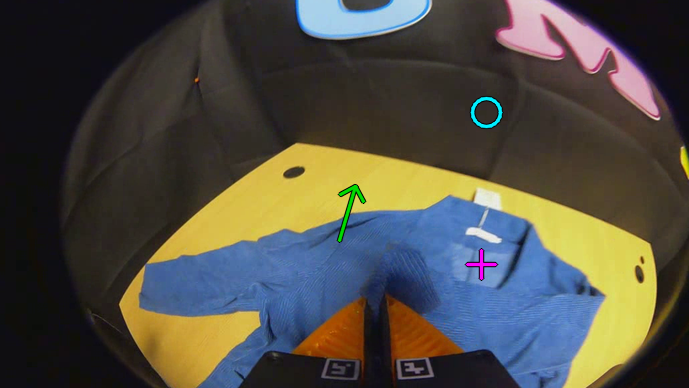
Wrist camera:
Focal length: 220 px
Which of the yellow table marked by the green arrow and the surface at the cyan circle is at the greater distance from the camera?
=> yellow table marked by the green arrow
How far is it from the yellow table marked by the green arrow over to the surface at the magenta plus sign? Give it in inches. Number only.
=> 10.9
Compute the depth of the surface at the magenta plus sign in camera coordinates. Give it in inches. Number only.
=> 8.6
